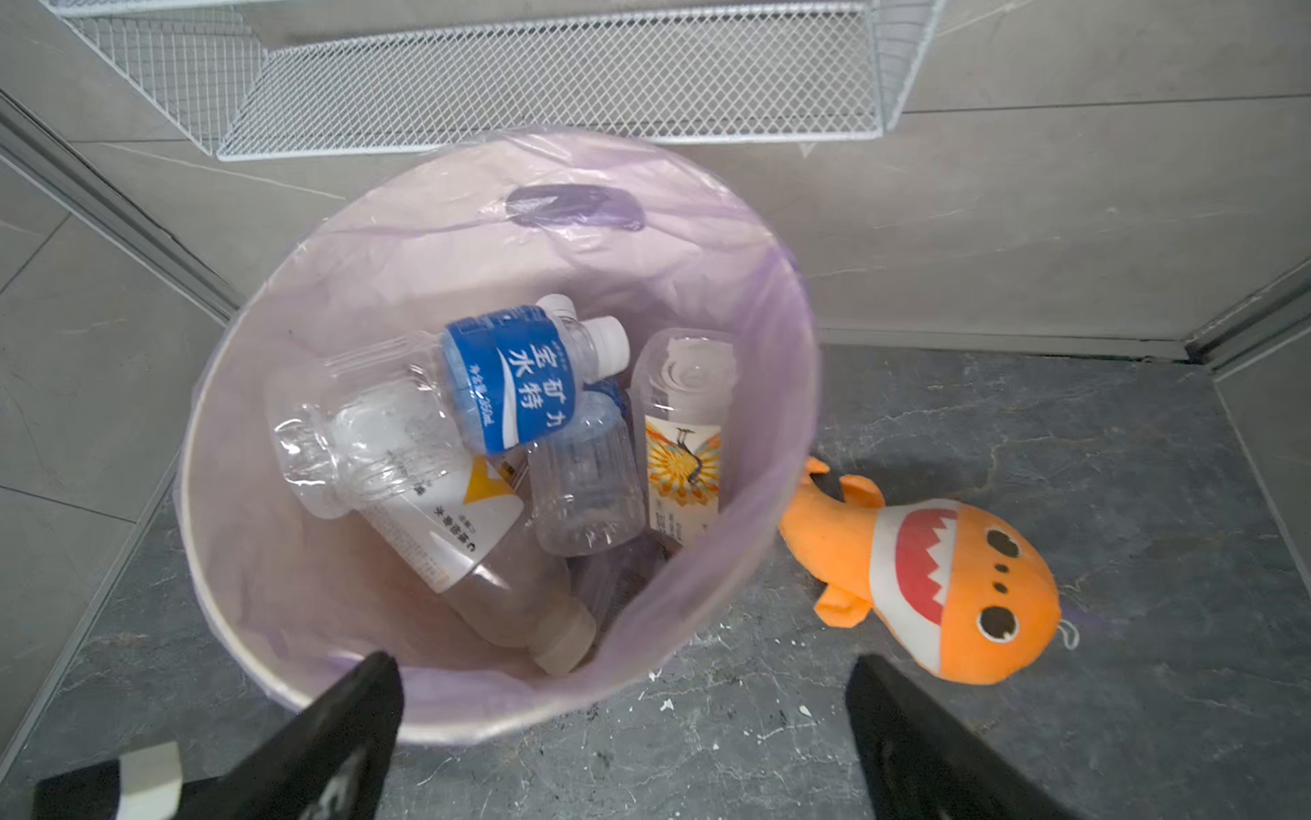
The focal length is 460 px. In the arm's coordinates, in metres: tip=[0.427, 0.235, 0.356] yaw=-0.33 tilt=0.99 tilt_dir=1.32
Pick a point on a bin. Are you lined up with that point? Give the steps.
Bin: at (455, 212)
Where the gripper would land if lowered vertically: (638, 677)
Error right in the picture ≈ -0.106 m
Error up in the picture ≈ 0.230 m
Picture right, in the arm's axes = (cos(yaw), sin(yaw)) = (cos(-0.33), sin(-0.33)) = (0.946, -0.324)
Picture up, in the arm's axes = (-sin(yaw), cos(yaw)) = (0.324, 0.946)
Move = error right × picture right + error up × picture up = -0.106 × (0.946, -0.324) + 0.230 × (0.324, 0.946) = (-0.026, 0.252) m
Target = tip + move = (0.427, 0.235) + (-0.026, 0.252) = (0.401, 0.487) m
Length of the move = √((-0.026)² + 0.252²) = 0.253 m
Lined up (within 0.02 m)? 0.253 ≥ 0.02, so no
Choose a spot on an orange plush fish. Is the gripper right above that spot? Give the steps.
Orange plush fish: at (943, 581)
Where the gripper would land if lowered vertically: (638, 677)
Error right in the picture ≈ 0.195 m
Error up in the picture ≈ 0.055 m
Picture right, in the arm's axes = (cos(yaw), sin(yaw)) = (cos(-0.33), sin(-0.33)) = (0.946, -0.324)
Picture up, in the arm's axes = (-sin(yaw), cos(yaw)) = (0.324, 0.946)
Move = error right × picture right + error up × picture up = 0.195 × (0.946, -0.324) + 0.055 × (0.324, 0.946) = (0.202, -0.011) m
Target = tip + move = (0.427, 0.235) + (0.202, -0.011) = (0.629, 0.224) m
Length of the move = √(0.202² + (-0.011)²) = 0.202 m
Lined up (within 0.02 m)? 0.202 ≥ 0.02, so no
